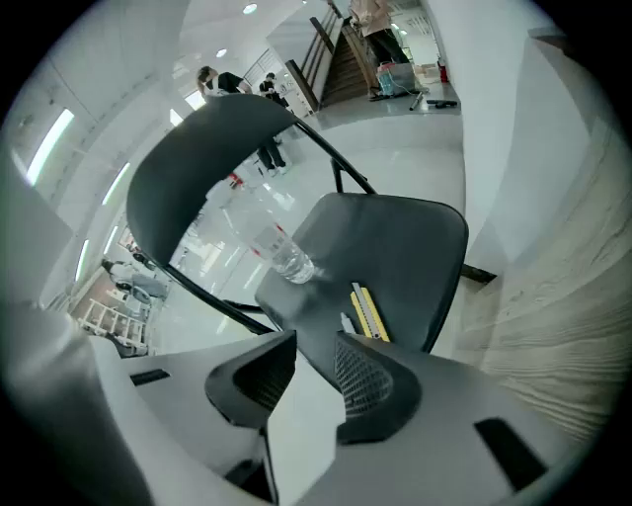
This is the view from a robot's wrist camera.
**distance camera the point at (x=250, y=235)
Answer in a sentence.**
It's about 19.6 centimetres away.

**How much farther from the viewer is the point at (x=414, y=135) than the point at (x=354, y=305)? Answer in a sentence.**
That's about 67.5 centimetres.

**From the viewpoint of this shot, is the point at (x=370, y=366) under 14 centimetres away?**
yes

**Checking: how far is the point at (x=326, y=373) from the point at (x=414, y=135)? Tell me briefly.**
Somewhere around 160.7 centimetres.

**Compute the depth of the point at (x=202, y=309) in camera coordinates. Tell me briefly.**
Depth: 143.5 centimetres.

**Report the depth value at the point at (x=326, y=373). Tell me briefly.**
Around 20.4 centimetres.

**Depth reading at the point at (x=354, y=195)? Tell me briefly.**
Estimated at 38.6 centimetres.

